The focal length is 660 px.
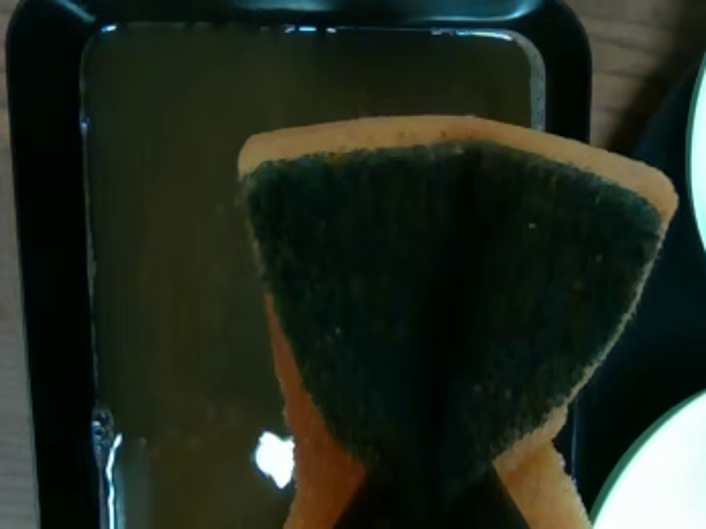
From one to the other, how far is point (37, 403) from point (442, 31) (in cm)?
19.3

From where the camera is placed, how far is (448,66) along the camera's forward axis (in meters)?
0.248

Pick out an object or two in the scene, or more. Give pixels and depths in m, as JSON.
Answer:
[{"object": "rectangular tray", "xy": [47, 257], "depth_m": 0.236}, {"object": "sponge", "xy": [454, 277], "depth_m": 0.081}]

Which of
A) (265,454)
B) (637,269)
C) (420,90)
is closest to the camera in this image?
(637,269)

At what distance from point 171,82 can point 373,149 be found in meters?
0.192

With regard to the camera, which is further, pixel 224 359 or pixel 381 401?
pixel 224 359

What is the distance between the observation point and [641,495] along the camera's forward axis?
0.822 feet

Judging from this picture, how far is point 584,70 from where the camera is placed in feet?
0.703

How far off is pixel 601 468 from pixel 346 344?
224 mm

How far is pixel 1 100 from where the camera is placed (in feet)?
0.856

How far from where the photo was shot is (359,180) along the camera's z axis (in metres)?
0.080

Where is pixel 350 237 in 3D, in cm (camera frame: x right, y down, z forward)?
(0.0, -0.3, 8.1)

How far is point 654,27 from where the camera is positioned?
249mm

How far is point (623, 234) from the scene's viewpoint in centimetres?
7.6

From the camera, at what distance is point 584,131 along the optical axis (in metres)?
0.221

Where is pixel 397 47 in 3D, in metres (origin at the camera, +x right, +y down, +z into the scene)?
(0.017, -0.082, 0.248)

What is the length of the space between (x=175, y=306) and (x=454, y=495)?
0.656 ft

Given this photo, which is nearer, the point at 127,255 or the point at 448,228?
the point at 448,228
